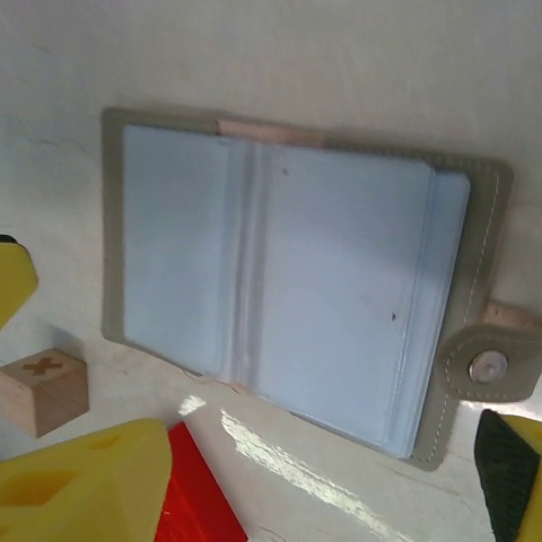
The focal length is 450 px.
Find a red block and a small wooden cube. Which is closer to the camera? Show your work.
Red block: at (199, 514), depth ~ 19.5 cm
Small wooden cube: at (43, 386), depth ~ 21.6 cm
Depths: 19.5 < 21.6
Closer: red block
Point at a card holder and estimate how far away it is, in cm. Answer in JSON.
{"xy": [487, 338], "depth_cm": 10.5}
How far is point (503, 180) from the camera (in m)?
0.123
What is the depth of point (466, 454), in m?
0.146
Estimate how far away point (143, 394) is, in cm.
21.9
